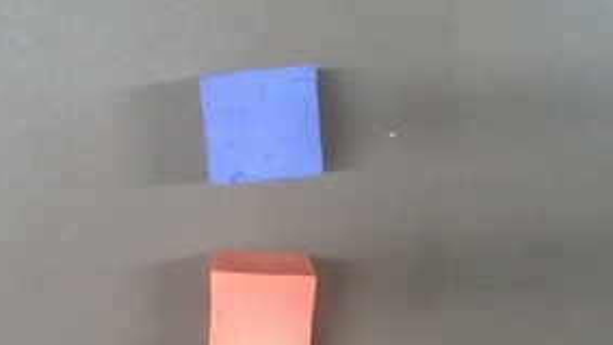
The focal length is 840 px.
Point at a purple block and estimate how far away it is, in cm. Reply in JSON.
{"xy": [258, 111], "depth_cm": 44.5}
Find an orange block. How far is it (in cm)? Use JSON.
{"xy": [258, 291], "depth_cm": 47.1}
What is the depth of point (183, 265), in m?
0.526
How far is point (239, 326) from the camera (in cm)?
47.6
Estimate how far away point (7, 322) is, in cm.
53.6
